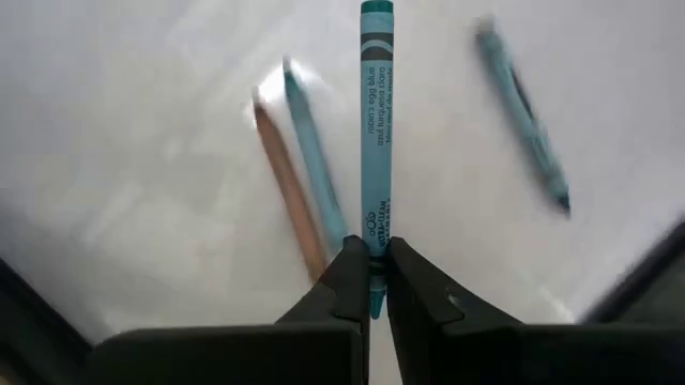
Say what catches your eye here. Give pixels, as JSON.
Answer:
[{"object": "teal wax crayon", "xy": [376, 127]}]

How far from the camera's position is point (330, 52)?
139 millimetres

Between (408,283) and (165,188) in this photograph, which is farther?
(165,188)

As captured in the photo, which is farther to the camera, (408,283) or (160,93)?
(160,93)

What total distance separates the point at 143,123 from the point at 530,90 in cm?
15.7

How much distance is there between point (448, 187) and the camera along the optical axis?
0.143 meters

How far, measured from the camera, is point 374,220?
0.312 ft

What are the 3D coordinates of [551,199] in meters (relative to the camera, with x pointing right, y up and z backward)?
(0.087, -0.002, -0.145)

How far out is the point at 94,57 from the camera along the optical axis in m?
0.134

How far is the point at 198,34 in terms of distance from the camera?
0.443 feet

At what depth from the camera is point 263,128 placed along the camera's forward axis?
0.456 ft

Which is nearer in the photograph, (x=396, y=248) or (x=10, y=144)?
(x=396, y=248)

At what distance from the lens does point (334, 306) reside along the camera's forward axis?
0.065 meters

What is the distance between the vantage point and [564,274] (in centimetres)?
14.7

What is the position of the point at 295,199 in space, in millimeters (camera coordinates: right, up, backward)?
(-20, -2, -142)

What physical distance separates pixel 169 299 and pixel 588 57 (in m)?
0.202

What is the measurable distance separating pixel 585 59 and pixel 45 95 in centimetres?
21.8

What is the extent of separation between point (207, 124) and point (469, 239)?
11.7cm
